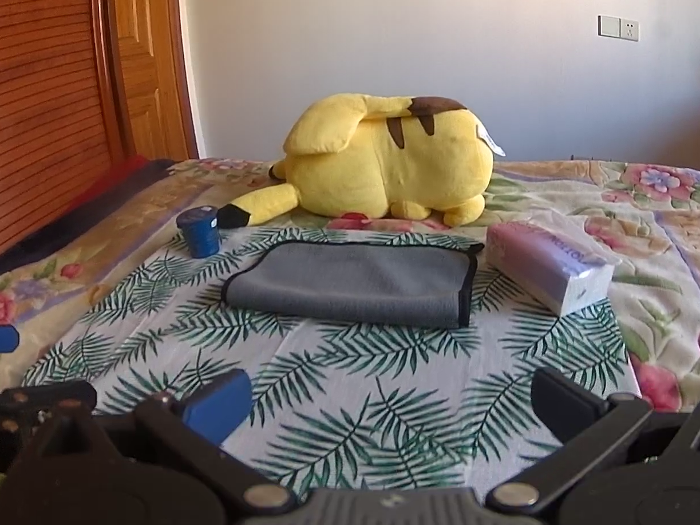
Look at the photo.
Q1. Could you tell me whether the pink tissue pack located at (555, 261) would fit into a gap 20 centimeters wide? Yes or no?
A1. Yes.

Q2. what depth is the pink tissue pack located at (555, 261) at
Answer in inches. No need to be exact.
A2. It's roughly 17 inches from the lens.

